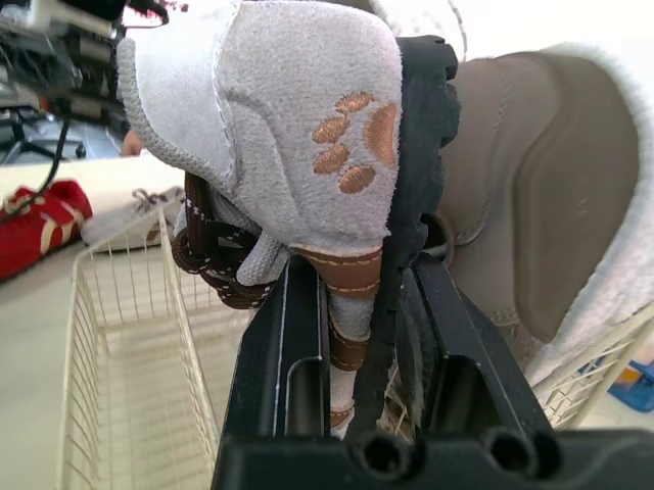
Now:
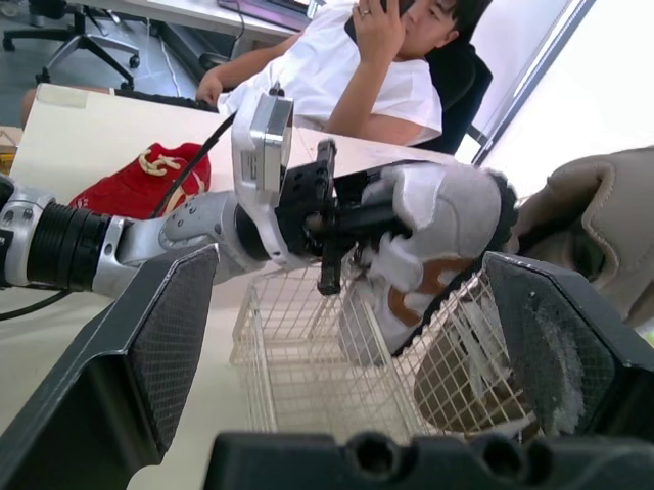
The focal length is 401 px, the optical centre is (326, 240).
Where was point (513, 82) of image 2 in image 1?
hidden
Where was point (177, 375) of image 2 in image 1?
on the gripper
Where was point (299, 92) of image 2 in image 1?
hidden
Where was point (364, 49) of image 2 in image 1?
hidden
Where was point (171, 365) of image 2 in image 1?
on the gripper
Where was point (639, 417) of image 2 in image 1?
on the gripper
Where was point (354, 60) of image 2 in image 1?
hidden
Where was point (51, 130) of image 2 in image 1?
out of view
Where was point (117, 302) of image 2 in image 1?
on the gripper
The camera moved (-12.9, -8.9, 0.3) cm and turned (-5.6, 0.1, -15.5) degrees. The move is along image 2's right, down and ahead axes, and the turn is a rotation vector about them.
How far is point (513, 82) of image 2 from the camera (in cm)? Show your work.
In image 1: hidden, so can't triangulate
Estimated depth: about 101.8 cm
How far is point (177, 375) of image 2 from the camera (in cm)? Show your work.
In image 1: it moves with the camera, so can't triangulate
Estimated depth: about 7.7 cm
